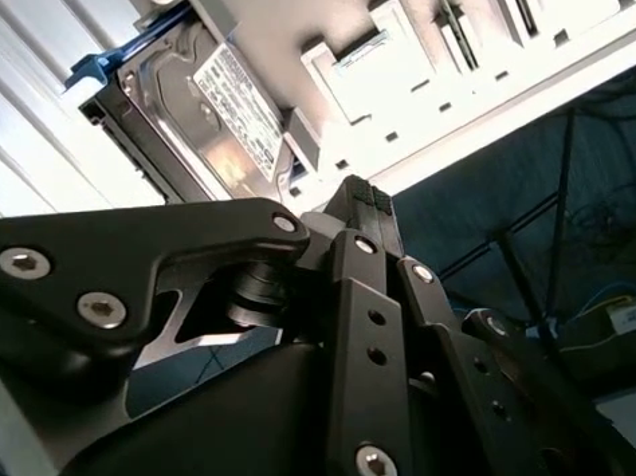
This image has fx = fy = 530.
the point at (430, 87) depth value = 0.33m
lens-to-point at (391, 181) distance = 0.38m
the point at (521, 364) camera range = 0.11m
